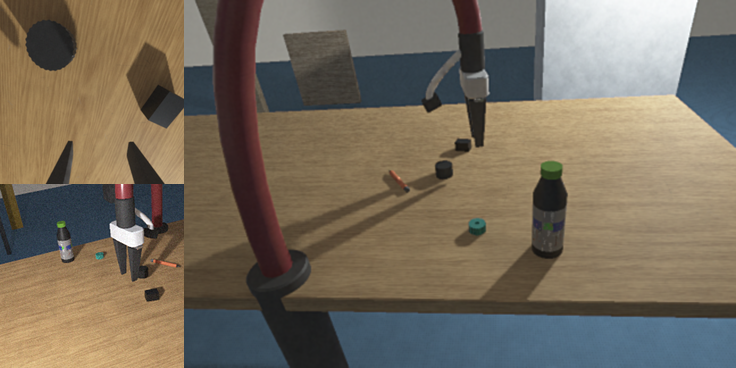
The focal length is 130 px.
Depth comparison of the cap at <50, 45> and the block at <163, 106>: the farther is the block.
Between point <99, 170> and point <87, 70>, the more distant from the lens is point <99, 170>.
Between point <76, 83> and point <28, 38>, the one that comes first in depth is point <28, 38>.
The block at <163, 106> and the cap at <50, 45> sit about 116 millimeters from each other.
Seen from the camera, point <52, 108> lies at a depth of 154 millimeters.
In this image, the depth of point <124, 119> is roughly 160 millimeters.
